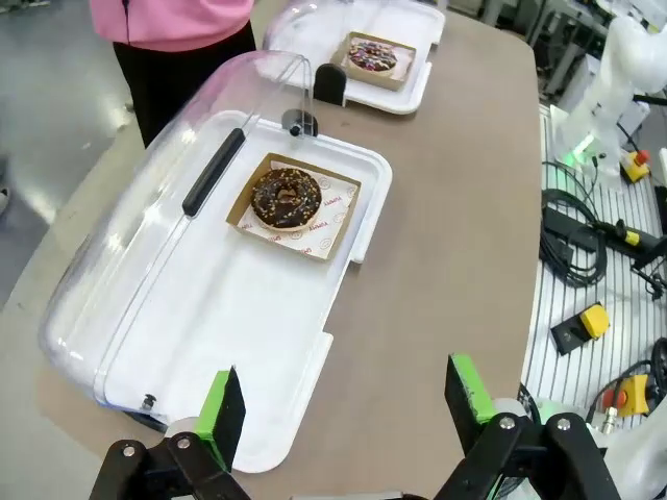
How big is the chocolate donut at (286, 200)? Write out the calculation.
Actual span ~ 9.2 cm
Edges: (251, 199), (321, 199)
Apparent span = 321 - 251 = 70 px
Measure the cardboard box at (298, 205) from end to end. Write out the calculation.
Actual span ~ 15.0 cm
Edges: (243, 186), (348, 224)
Apparent span = sqrt((348 - 243)**2 + (224 - 186)**2) = 112 px
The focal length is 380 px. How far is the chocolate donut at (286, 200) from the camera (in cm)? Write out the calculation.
Distance = focal length * actual span / apparent span = 380 * 9.2 / 70 = 49.9 cm
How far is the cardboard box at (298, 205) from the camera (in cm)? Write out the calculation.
Distance = focal length * actual span / apparent span = 380 * 15.0 / 112 = 50.9 cm
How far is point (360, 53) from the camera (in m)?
0.64
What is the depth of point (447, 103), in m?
0.65
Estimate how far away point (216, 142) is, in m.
0.33
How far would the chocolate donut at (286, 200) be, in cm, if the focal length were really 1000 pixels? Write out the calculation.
Distance = focal length * actual span / apparent span = 1000 * 9.2 / 70 = 131.4 cm
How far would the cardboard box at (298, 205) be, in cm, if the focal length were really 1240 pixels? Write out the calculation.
Distance = focal length * actual span / apparent span = 1240 * 15.0 / 112 = 166.1 cm
